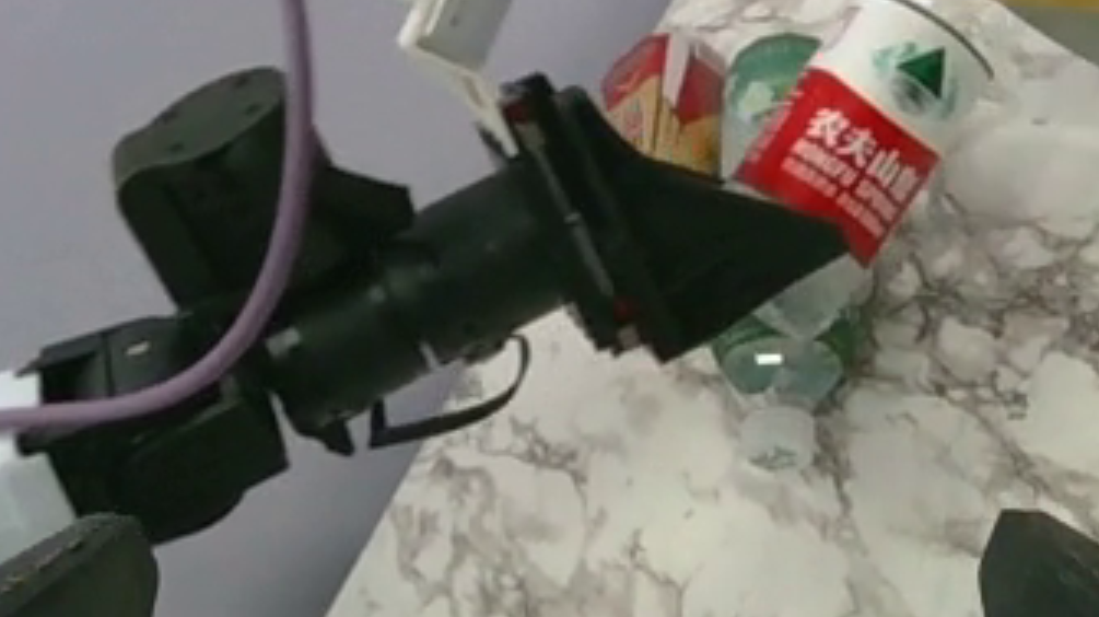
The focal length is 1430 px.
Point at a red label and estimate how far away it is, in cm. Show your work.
Location: (841, 159)
Endpoints: (776, 119), (907, 212)
Size in the image = √((907 - 776)² + (212 - 119)²) = 161 px
True size ≈ 6.1 cm
Depth = focal length · true size / size in the image = 1430 · 6.1 / 161 = 54.2 cm
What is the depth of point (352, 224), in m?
0.488
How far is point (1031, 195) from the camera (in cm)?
60.5
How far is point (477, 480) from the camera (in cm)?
84.7
